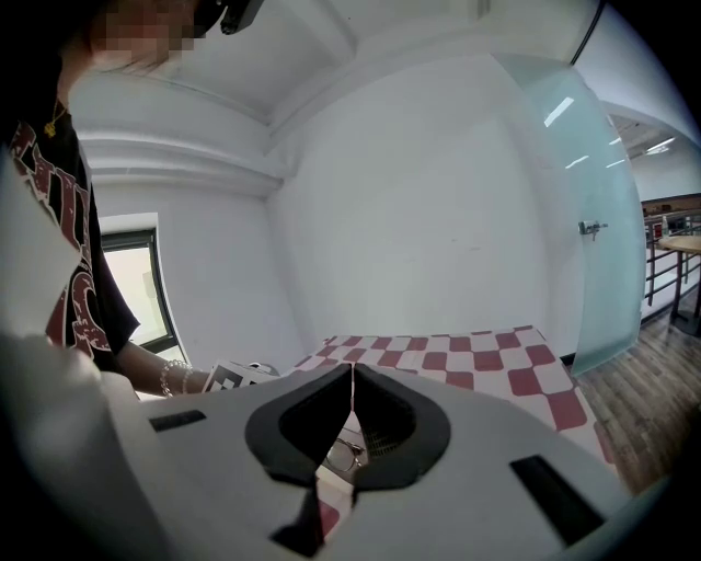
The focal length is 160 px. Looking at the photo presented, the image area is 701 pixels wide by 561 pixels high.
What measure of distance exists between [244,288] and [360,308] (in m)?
1.003

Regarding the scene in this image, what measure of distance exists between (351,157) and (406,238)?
2.443 feet

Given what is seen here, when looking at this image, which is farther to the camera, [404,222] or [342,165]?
[342,165]

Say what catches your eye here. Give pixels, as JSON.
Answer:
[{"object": "glasses", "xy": [348, 453]}]

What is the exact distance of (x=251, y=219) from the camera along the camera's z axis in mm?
1400

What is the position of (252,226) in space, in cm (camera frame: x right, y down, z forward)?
(-96.5, -53.6, 140.8)

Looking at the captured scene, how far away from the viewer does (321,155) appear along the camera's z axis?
116.6cm

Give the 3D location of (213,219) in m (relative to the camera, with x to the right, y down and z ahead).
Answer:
(-1.147, -0.511, 1.074)

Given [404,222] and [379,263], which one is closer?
[404,222]

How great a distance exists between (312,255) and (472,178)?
4.275 ft

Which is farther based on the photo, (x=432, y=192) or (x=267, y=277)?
(x=267, y=277)

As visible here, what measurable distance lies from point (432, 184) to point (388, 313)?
0.928m

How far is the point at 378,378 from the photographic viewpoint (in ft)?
0.275

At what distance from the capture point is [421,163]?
87.9cm

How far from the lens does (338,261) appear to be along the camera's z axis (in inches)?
50.92

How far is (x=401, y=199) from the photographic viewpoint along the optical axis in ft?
3.249

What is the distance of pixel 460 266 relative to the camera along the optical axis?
0.915 metres

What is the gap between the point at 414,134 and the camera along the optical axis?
840 millimetres
